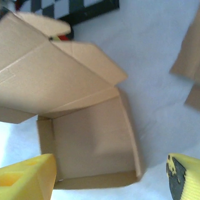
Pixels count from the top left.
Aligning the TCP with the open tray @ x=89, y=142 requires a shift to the left.
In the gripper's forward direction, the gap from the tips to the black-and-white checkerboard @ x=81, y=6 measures 30.4 cm.
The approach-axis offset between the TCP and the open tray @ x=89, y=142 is 19.5 cm.
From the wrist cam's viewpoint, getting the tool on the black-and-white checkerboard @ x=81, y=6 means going up.
